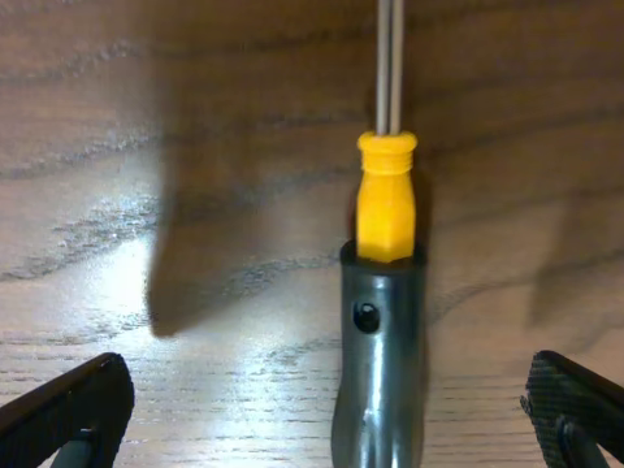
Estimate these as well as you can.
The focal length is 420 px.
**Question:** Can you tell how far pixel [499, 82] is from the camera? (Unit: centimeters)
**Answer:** 8.0

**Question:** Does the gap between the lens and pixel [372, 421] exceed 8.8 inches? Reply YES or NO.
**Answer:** NO

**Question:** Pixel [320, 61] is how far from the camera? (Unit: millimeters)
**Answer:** 80

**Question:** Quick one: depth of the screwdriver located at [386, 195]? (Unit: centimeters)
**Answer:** 7.8

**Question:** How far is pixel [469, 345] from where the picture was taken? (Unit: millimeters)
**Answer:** 107

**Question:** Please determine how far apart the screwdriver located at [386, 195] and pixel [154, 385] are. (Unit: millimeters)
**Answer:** 83

